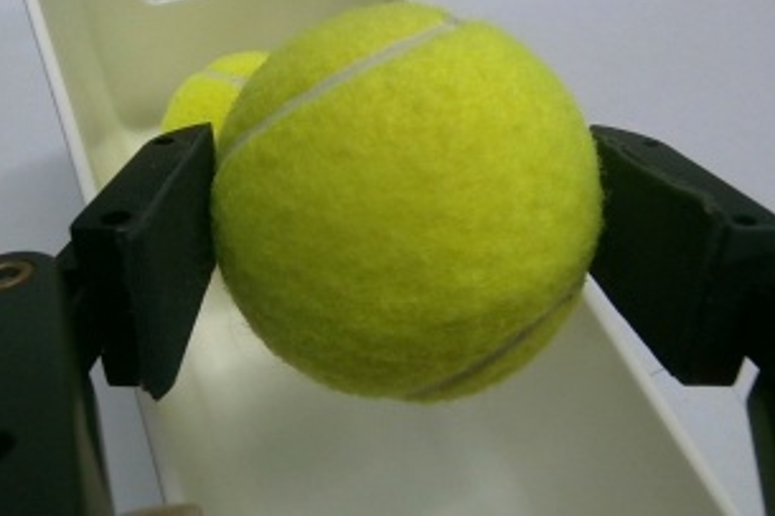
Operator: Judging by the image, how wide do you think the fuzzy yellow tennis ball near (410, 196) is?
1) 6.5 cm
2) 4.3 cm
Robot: 1
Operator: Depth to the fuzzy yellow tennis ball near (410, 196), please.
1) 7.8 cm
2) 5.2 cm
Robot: 1
